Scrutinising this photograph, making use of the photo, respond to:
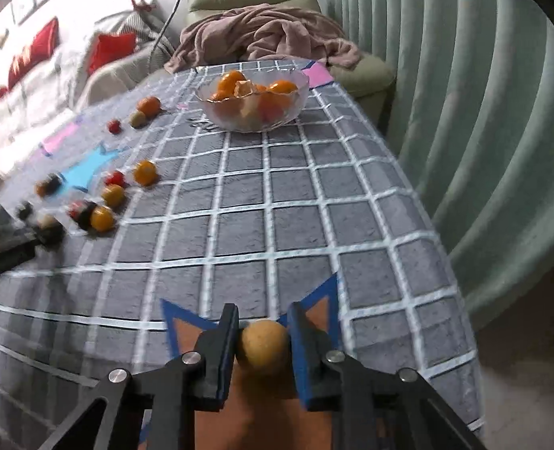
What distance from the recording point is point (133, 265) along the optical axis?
0.498 feet

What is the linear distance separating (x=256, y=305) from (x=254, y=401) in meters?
0.053

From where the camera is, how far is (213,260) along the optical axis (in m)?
0.152

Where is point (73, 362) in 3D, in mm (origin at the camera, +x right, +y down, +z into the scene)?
(-134, 87, 101)

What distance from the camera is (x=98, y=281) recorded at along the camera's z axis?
143 millimetres

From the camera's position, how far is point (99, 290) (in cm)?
13.9

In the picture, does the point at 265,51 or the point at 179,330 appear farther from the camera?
the point at 265,51

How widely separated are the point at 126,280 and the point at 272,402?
12.4cm

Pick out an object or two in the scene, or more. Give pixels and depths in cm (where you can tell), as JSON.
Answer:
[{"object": "clear glass bowl", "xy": [253, 96]}, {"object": "orange star", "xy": [263, 424], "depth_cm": 8.8}]

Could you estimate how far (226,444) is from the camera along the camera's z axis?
8.1 cm

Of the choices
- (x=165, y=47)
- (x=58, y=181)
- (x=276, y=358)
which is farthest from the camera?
(x=165, y=47)

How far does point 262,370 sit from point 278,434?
0.038 meters

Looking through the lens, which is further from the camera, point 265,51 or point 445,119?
point 265,51

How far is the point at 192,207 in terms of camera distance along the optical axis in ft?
0.608

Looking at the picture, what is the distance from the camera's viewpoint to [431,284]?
127 millimetres

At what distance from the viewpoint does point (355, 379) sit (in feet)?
0.204

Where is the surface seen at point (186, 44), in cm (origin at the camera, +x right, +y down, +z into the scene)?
(-32.3, -69.8, 70.3)

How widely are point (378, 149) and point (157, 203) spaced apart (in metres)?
0.210
